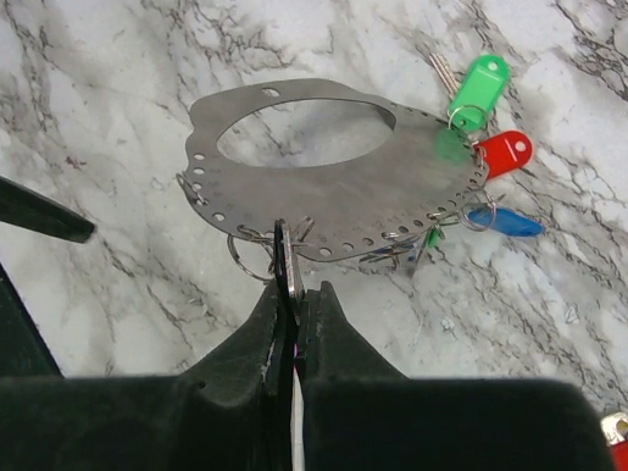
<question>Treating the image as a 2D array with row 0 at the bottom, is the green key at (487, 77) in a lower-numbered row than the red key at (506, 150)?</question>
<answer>No</answer>
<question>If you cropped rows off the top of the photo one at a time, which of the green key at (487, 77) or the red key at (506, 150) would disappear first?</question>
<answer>The green key</answer>
